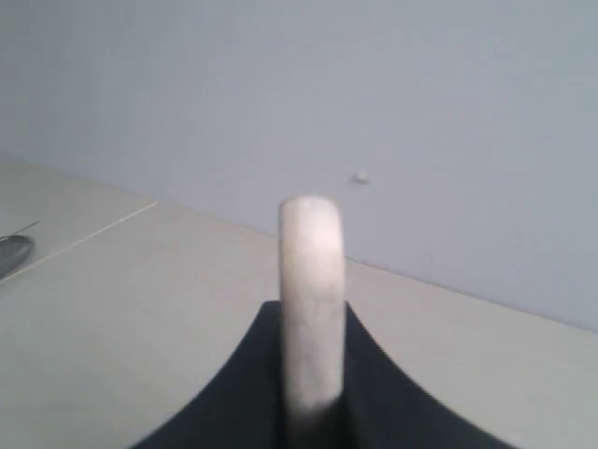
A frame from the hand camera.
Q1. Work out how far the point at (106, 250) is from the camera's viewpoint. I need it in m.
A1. The depth of the point at (106, 250) is 0.780 meters.

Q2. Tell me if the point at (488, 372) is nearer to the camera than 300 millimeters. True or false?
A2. False

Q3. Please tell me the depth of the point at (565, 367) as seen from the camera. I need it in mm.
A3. The range from the camera to the point at (565, 367) is 406 millimeters.

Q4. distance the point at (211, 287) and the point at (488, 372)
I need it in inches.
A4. The distance of the point at (211, 287) from the point at (488, 372) is about 13.9 inches.

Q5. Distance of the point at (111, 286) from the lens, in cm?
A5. The range from the camera to the point at (111, 286) is 67.3 centimeters.

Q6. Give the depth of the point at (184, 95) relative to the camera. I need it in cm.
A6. The point at (184, 95) appears at a camera distance of 72.6 centimeters.

